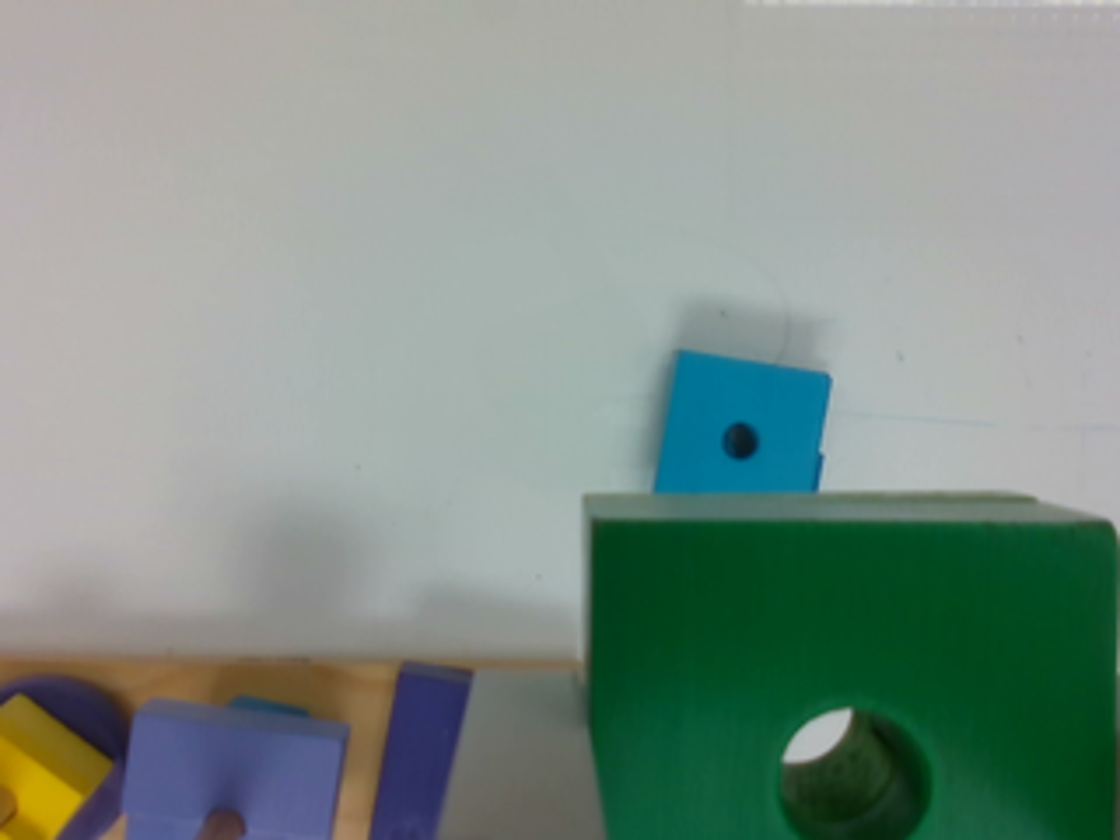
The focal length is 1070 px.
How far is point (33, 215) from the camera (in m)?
0.48
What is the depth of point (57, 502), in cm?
48.1
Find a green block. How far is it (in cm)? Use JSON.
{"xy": [946, 617], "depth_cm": 10.6}
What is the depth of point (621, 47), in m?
0.49
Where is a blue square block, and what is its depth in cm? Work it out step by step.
Pixel: (743, 428)
Edges: (666, 420), (818, 445)
Apparent size = √((818 - 666)² + (445 - 420)²) = 154 px
Physical size ≈ 6.7 cm
Depth = focal length × physical size / apparent size = 1070 × 6.7 / 154 = 46.6 cm
